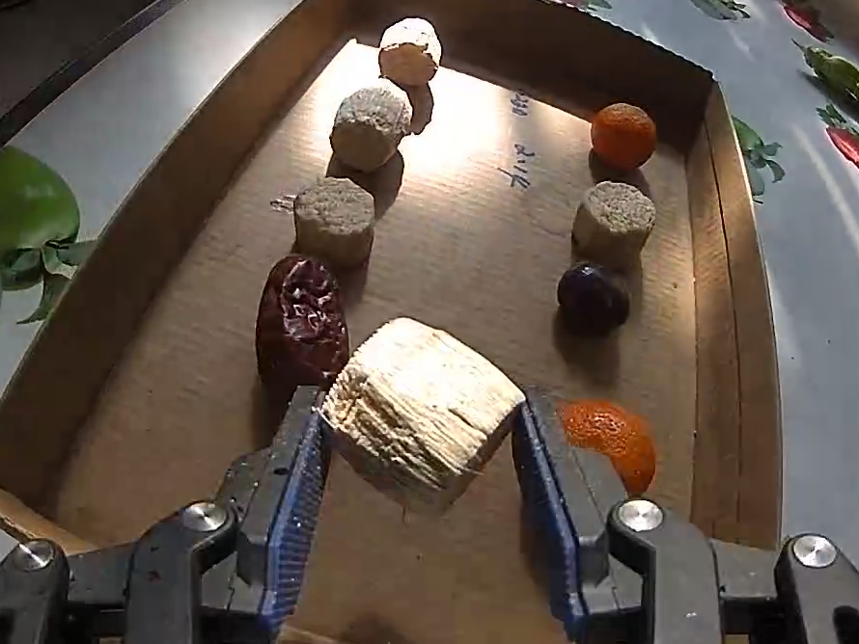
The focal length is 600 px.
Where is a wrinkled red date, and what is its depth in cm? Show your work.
Pixel: (298, 335)
Edges: (256, 331), (344, 320)
Size in pixels = √((344 − 256)² + (331 − 320)²) = 89 px
Real size ≈ 2.5 cm
Distance = focal length × real size / size in pixels = 600 × 2.5 / 89 = 16.9 cm
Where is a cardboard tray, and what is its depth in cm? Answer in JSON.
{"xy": [126, 413], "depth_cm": 15.2}
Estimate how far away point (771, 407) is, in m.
0.163
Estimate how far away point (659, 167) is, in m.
0.276
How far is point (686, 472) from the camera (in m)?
0.180
